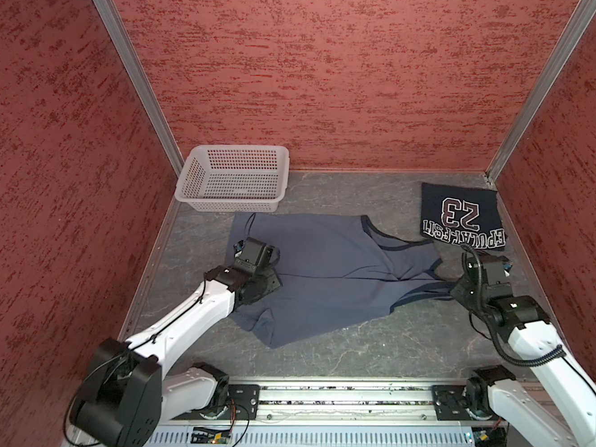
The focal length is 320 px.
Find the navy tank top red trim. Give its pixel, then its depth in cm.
(471, 217), 108.3 cm
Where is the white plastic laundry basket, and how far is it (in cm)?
(243, 179), 120.5 cm
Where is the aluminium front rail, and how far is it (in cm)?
(281, 402), 76.5 cm
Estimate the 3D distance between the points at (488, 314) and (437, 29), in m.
0.724
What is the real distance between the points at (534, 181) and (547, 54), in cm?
37.5
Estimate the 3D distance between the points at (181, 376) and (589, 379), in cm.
64.4
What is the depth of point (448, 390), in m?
0.766
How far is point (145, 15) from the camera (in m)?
0.846
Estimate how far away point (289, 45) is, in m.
0.897
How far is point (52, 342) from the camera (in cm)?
67.7
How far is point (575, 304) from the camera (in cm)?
87.3
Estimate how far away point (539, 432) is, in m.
0.527
